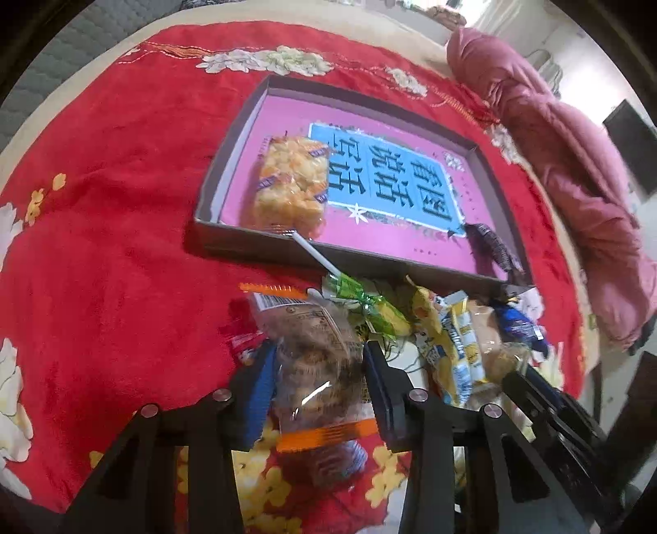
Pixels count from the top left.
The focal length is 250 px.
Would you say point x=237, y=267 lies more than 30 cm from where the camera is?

nope

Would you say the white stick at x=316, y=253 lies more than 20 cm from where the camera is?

nope

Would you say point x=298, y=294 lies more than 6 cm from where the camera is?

yep

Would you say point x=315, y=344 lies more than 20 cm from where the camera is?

nope

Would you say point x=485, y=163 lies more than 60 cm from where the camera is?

nope

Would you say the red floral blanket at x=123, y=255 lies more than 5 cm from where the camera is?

yep

